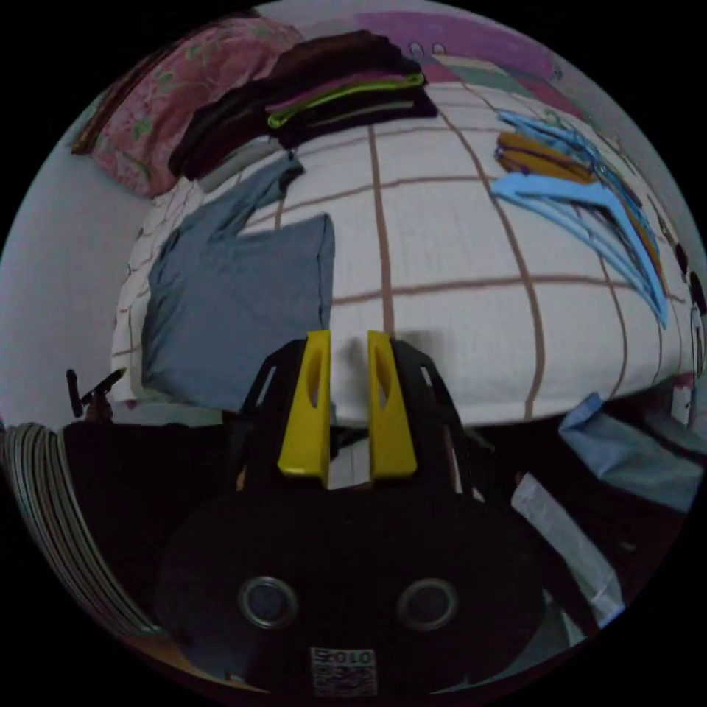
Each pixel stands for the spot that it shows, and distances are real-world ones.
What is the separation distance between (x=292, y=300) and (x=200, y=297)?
0.874ft

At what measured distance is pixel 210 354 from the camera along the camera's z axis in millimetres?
375

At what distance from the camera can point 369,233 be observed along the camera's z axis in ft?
0.97

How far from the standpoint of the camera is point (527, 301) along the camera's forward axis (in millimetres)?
216

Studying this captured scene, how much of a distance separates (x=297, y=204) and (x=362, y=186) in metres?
0.14

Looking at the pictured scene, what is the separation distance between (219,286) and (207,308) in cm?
5.6

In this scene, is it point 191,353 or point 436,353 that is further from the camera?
point 191,353

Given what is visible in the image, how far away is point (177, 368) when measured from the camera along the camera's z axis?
40.8 cm

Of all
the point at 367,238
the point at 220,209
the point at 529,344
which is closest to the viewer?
the point at 529,344

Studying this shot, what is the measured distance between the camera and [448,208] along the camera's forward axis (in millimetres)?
253

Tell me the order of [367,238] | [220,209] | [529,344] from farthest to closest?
1. [220,209]
2. [367,238]
3. [529,344]

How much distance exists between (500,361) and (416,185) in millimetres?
320

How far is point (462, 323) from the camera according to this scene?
249 millimetres

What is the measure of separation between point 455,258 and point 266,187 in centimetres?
44.9

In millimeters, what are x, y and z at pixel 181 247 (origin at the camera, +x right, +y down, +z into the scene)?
(-522, -359, 450)

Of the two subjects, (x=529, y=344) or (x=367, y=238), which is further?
(x=367, y=238)

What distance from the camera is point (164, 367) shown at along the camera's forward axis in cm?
42.5

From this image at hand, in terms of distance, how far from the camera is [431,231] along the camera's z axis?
0.862 ft

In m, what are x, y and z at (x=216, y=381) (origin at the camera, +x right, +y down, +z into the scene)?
(-0.276, 0.037, 0.374)

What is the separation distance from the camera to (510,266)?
223mm

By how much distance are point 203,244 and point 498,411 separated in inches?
27.97

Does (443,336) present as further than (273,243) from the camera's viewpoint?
No

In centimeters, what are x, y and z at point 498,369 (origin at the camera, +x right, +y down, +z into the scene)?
(19.8, 0.8, 23.3)
